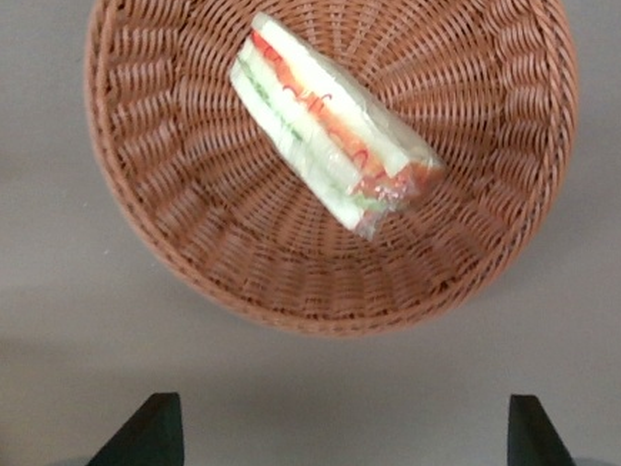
Looking at the sandwich at (329, 145), how wide is it, in inches? Reply in plain English.
2.2 inches

How far is the basket at (157, 59) to the sandwich at (329, 145), in inches? Reply in plain English.
It's about 6.0 inches.

